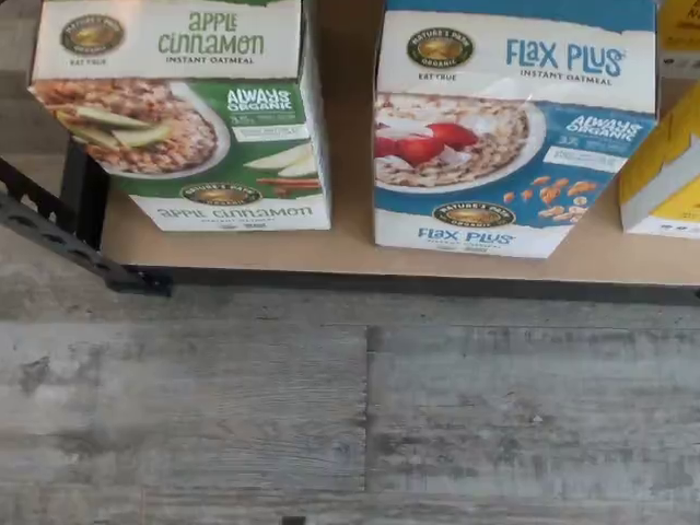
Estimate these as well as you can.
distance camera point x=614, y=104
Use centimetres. 28.6 cm.
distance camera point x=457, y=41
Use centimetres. 29.6 cm.
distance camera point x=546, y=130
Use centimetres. 30.8 cm.
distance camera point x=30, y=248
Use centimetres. 58.2 cm.
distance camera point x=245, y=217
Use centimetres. 45.0 cm.
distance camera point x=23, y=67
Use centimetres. 62.0 cm.
